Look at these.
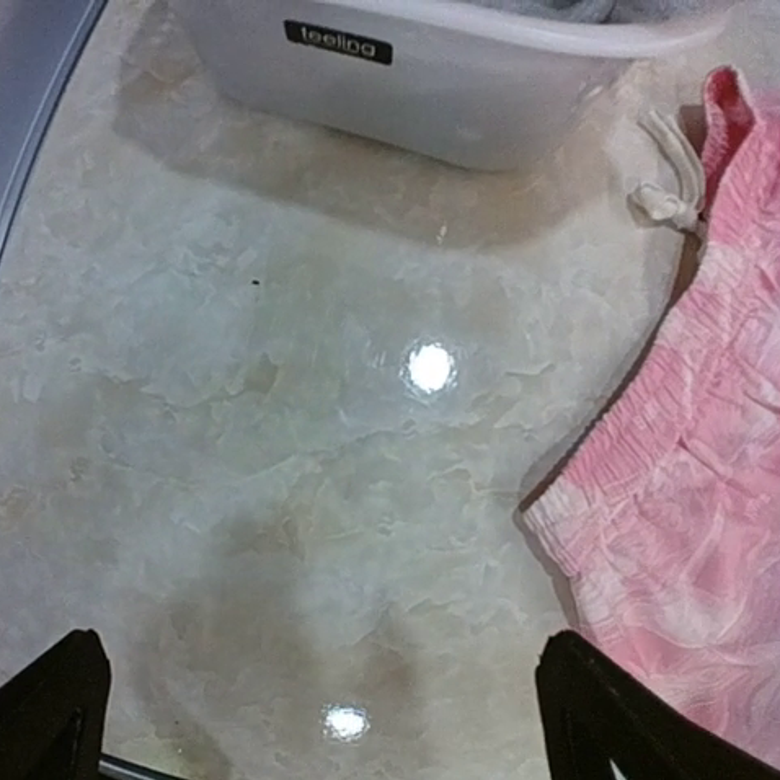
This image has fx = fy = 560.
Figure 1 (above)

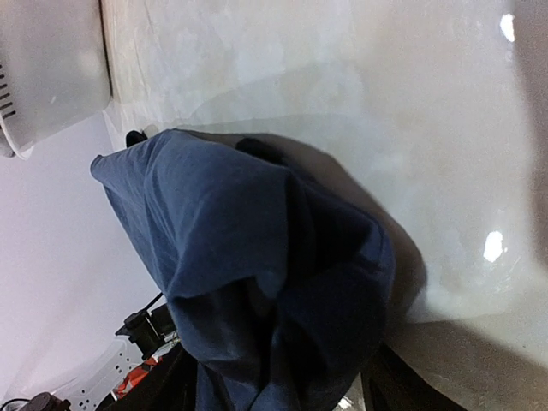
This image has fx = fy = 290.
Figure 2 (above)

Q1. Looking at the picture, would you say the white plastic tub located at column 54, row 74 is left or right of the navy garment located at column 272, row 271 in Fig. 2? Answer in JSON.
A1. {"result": "left"}

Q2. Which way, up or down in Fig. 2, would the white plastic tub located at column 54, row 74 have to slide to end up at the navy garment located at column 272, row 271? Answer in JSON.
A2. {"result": "down"}

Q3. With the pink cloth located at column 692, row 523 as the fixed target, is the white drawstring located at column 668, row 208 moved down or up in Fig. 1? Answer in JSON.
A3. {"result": "down"}

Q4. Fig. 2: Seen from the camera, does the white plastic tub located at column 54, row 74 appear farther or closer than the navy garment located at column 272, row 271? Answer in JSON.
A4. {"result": "farther"}

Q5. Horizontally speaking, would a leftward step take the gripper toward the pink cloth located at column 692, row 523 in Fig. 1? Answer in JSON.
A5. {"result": false}

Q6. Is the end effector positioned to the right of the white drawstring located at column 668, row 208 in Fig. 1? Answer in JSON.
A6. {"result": false}

